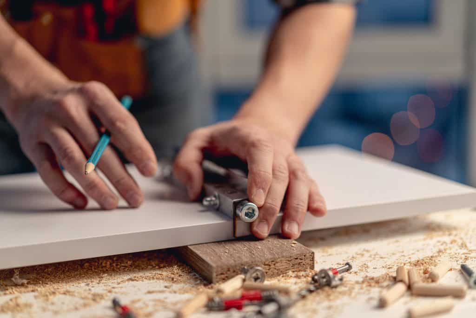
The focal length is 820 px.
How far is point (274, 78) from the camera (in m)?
0.831
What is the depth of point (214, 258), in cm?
56.7
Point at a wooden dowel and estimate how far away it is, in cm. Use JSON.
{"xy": [439, 290], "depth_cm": 52.8}
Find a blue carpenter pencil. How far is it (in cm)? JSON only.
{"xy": [103, 141], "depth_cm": 64.5}
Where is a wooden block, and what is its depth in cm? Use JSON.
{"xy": [247, 256], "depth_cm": 56.9}
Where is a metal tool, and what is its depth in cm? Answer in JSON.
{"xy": [221, 191], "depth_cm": 63.2}
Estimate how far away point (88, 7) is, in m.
0.834
